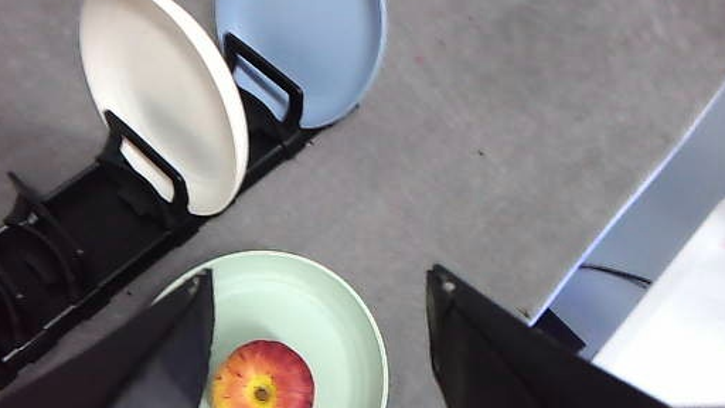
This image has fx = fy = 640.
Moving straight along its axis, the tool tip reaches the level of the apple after 23.3 cm.
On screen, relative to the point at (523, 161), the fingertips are lower.
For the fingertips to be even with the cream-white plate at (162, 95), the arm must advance 41.9 cm.
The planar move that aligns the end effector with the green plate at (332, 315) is 0.9 cm right and 23.1 cm down.
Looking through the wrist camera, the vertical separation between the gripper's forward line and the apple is 22.4 cm down.
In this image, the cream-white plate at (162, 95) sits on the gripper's left.
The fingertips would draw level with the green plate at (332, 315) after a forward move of 33.2 cm.
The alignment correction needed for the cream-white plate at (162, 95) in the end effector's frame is 13.6 cm left and 6.9 cm down.
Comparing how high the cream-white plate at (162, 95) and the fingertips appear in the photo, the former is higher.
